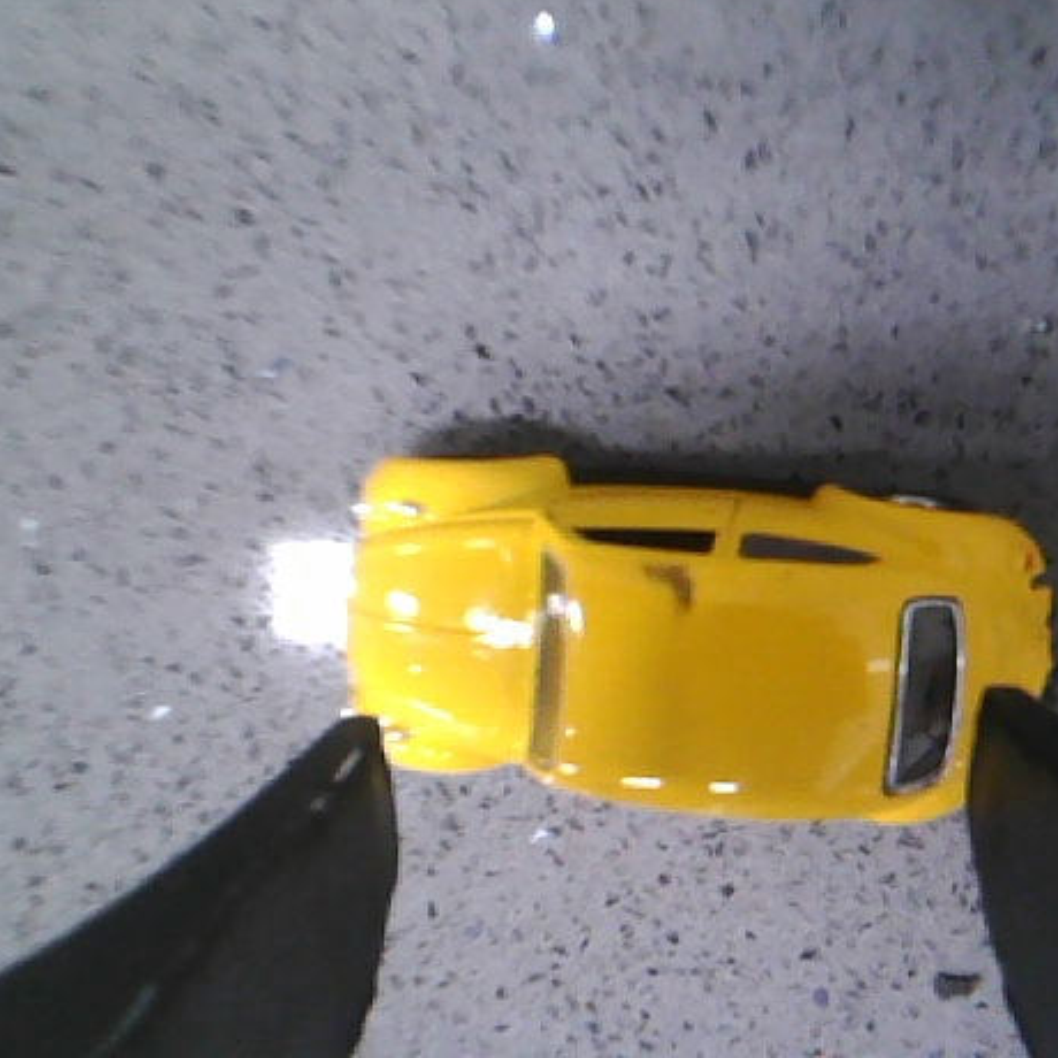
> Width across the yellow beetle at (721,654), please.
Around 1.7 inches across.
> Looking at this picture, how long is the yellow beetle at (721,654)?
Probably 4.0 inches.
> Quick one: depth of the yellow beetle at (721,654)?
That's 5.7 inches.
